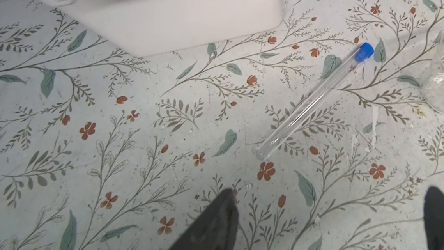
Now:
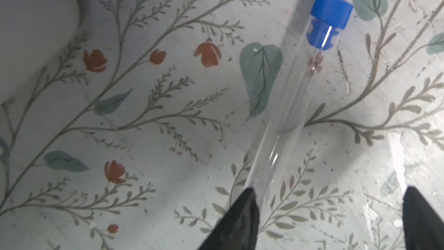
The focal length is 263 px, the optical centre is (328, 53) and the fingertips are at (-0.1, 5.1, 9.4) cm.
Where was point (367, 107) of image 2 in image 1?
[368, 91]
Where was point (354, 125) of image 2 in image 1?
[360, 96]
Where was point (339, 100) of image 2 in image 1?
[357, 85]
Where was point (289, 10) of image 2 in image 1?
[350, 49]
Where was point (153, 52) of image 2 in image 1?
[295, 45]
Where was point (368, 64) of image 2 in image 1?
[373, 76]
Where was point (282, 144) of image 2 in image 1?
[327, 93]
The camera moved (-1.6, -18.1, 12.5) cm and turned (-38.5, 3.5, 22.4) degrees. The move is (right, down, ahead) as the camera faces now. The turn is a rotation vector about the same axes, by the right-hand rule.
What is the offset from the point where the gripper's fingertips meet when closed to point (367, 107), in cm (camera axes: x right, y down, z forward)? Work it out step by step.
In image 1: (368, 91)
Lens distortion: small
Corrected for the turn = (368, 91) rotated by (38.5, -3.5, -22.4) degrees = (331, -114)
Disparity in y = -114 − 107 = -221 px
Pixels from centre = -114 − 53 = -167 px
Depth = (focal length × move down − pixels from centre × move ahead) / disparity = (263 × (-18.1) − (-167) × 12.5) / (-221) = (-4760.3 − (-2087.5)) / (-221) = -2672.8 / (-221) = 12.1 cm
Right of the camera ≈ 1.8 cm
Down from the camera ≈ 2.3 cm
From the fingertips = (right, down, depth) − fingertips = (1.8, 2.3, 12.1) − (-0.1, 5.1, 9.4) = (1.9, -2.8, 2.7) cm
Is that point where the fingertips would close? no
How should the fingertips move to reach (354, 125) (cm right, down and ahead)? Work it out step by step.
In image 1: (360, 96)
Lens distortion: small
Corrected for the turn = (360, 96) rotated by (38.5, -3.5, -22.4) degrees = (324, -104)
Disparity in y = -104 − 125 = -229 px
Pixels from centre = -104 − 53 = -157 px
Depth = (focal length × move down − pixels from centre × move ahead) / disparity = (263 × (-18.1) − (-157) × 12.5) / (-229) = (-4760.3 − (-1962.5)) / (-229) = -2797.8 / (-229) = 12.2 cm
Right of the camera ≈ 1.2 cm
Down from the camera ≈ 3.1 cm
From the fingertips = (right, down, depth) − fingertips = (1.2, 3.1, 12.2) − (-0.1, 5.1, 9.4) = (1.3, -2.0, 2.8) cm
Is that point where the fingertips would close? no
